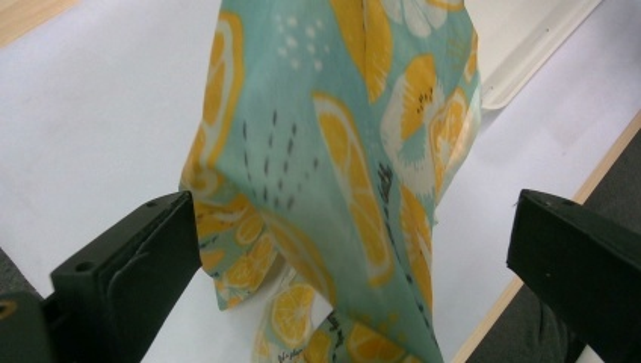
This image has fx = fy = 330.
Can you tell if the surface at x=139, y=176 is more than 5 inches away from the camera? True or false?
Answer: true
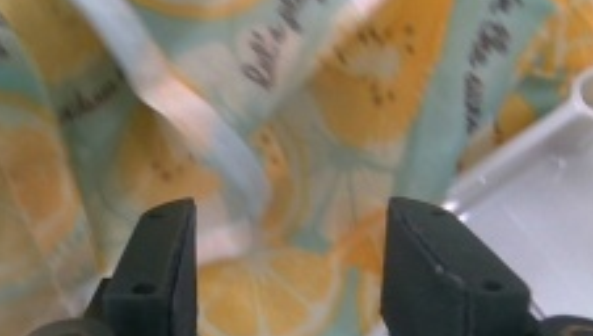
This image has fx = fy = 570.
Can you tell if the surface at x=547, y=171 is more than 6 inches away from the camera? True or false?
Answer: true
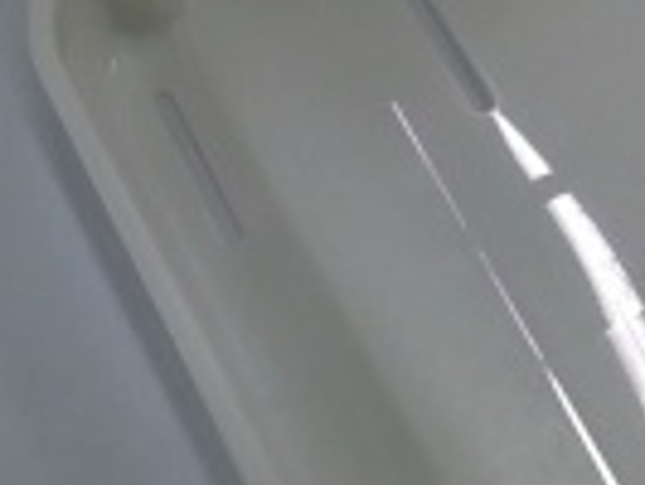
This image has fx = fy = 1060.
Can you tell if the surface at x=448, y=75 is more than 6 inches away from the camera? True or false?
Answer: true
